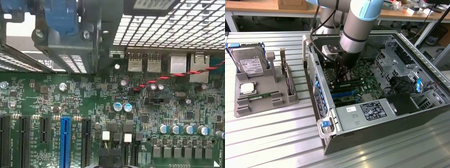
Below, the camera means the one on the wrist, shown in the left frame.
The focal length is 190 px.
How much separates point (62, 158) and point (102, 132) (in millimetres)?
47

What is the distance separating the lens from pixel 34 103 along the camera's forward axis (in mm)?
188

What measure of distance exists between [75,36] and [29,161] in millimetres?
156

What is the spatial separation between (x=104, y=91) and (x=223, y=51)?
0.11 metres

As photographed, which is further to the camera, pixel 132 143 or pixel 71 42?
pixel 132 143

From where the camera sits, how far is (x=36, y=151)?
0.19m

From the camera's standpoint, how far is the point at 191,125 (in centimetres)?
20.0

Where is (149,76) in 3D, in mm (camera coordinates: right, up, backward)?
(36, 8, -195)

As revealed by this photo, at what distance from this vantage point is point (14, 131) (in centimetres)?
18.5

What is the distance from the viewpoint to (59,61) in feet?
0.38

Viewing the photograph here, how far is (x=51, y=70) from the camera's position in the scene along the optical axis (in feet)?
0.58

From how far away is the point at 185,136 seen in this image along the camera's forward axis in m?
0.20

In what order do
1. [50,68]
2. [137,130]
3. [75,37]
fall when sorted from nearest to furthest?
[75,37] < [50,68] < [137,130]

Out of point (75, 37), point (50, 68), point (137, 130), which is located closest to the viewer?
point (75, 37)

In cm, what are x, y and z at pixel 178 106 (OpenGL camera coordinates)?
(6.7, -2.3, -20.1)

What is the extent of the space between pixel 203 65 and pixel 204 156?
0.09 m

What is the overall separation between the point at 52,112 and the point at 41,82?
0.103 feet

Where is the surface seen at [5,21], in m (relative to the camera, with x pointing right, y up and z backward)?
(-0.048, 0.028, -0.085)

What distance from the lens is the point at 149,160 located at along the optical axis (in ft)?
0.64

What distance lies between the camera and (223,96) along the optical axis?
0.20 metres

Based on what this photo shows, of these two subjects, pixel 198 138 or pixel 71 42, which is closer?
pixel 71 42

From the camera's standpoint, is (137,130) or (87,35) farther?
(137,130)

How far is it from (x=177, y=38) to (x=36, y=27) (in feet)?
0.30
